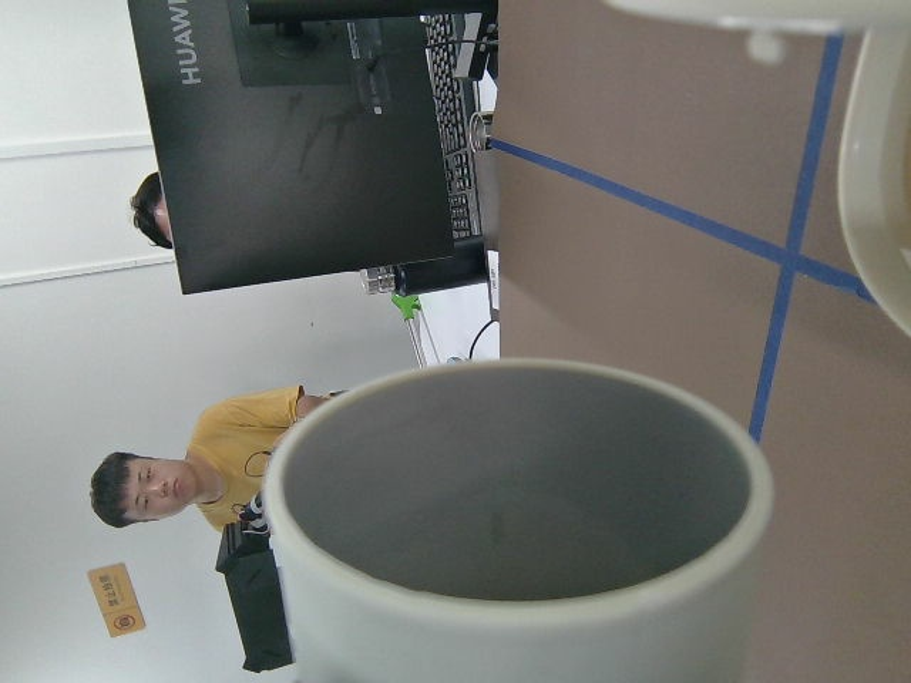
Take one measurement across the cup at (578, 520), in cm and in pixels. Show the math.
Real size ≈ 8.2 cm
Edges: (269, 520), (767, 520)
Size in the image = 767 − 269 = 498 px
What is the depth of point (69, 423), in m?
2.558
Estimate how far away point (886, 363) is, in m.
0.328
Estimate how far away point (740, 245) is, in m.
0.405
